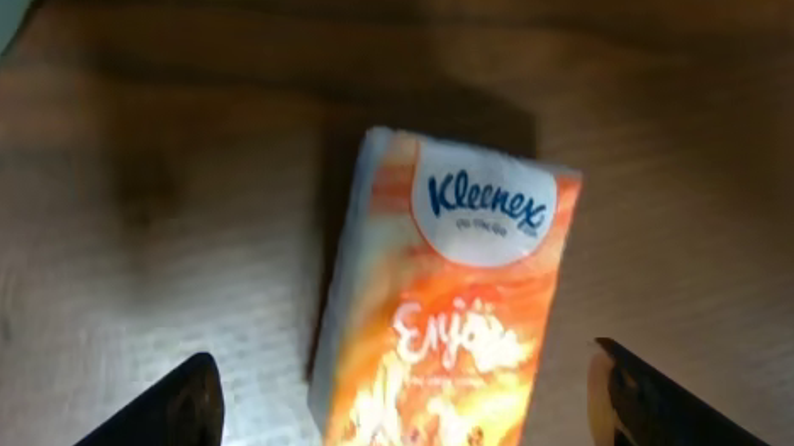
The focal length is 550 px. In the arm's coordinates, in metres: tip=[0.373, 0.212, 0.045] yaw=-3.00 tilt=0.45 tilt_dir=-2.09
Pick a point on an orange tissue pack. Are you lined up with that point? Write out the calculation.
Orange tissue pack: at (447, 301)
Where the gripper would land: (364, 357)
Offset right in the picture ≈ 0.017 m
Offset up in the picture ≈ 0.012 m
Picture right, in the arm's axes = (cos(yaw), sin(yaw)) = (cos(-3.00), sin(-3.00)) = (-0.990, -0.141)
Picture up, in the arm's axes = (-sin(yaw), cos(yaw)) = (0.141, -0.990)
Move = offset right · picture right + offset up · picture up = 0.017 · (-0.990, -0.141) + 0.012 · (0.141, -0.990) = (-0.015, -0.014) m
Target = tip + move = (0.373, 0.212) + (-0.015, -0.014) = (0.358, 0.198) m
Distance to move = √((-0.015)² + (-0.014)²) = 0.021 m
Lined up (within 0.02 m)? 0.021 ≥ 0.02, so no
